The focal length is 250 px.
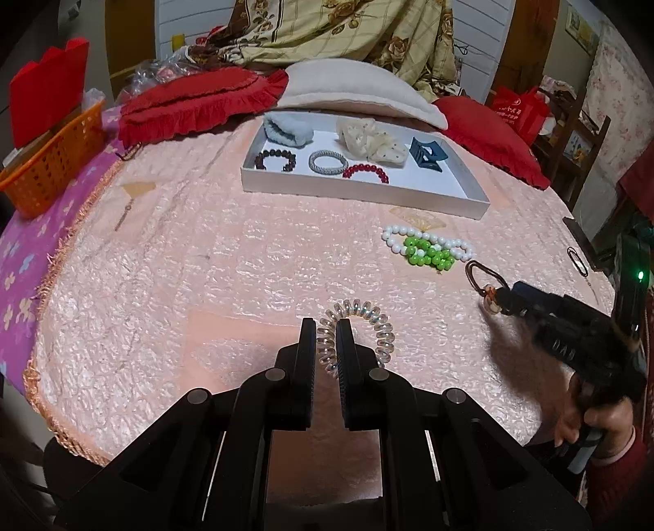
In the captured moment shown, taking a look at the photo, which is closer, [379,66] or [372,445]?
[372,445]

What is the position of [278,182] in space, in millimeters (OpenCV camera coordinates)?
(-52, -99, 277)

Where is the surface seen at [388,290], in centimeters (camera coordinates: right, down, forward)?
(6.0, 2.1, 22.7)

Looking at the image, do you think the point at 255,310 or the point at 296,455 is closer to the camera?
the point at 296,455

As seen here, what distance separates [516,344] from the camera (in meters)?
0.201

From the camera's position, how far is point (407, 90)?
44.2 cm

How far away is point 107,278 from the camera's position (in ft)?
0.631

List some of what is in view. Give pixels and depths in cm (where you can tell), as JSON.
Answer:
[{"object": "white bead bracelet", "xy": [458, 243]}, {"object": "clear spiral hair tie", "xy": [360, 331]}, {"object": "white tray", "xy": [360, 192], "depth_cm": 28.9}]

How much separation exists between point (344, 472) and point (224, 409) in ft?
0.419

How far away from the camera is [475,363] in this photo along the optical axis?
188 mm

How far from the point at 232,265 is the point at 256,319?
0.060 m

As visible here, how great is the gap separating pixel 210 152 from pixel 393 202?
287 millimetres

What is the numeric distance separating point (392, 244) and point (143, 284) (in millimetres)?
255

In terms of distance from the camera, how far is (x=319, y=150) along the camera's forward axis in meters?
0.351

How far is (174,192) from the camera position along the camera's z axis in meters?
0.277

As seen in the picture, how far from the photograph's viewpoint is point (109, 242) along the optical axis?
0.220 m

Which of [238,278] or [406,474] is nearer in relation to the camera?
[406,474]

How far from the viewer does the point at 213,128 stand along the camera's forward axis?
39.0cm
